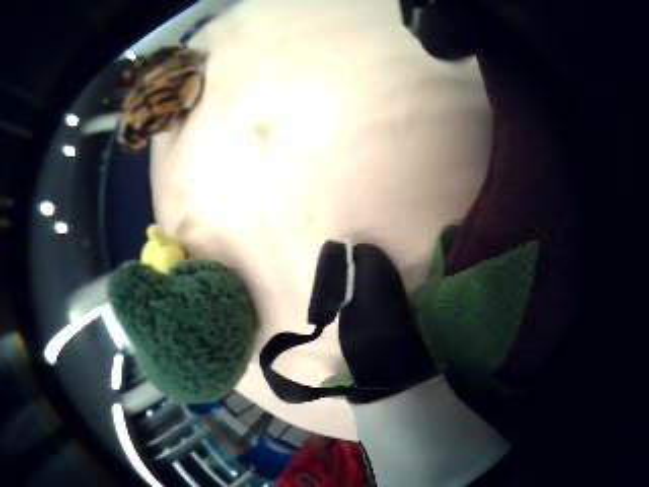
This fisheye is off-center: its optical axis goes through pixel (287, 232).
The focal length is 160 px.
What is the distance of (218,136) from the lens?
0.357 feet

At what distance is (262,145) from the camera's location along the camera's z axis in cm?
9.0

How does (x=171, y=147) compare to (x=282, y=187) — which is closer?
(x=282, y=187)

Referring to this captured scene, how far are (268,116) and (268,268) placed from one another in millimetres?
100

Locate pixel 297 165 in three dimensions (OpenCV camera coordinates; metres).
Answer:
(0.005, -0.037, 0.081)

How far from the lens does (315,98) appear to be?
66 millimetres

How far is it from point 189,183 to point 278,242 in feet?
0.388

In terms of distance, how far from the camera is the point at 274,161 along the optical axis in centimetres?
8.8

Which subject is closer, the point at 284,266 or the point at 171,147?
the point at 284,266

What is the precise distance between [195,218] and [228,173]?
0.067 m

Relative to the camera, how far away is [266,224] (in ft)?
0.329

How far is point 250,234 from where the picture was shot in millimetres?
110

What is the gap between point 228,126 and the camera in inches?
3.99

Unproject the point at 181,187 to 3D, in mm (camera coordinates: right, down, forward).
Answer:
(-119, -51, 150)

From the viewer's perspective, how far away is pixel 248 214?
106mm

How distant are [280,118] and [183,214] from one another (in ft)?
0.478

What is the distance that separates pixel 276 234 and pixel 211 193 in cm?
7.2

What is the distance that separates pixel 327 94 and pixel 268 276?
118 mm

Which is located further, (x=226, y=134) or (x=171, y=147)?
(x=171, y=147)

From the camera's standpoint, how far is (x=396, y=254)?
6.3 cm

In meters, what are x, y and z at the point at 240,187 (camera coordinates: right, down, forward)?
(-0.034, -0.032, 0.106)
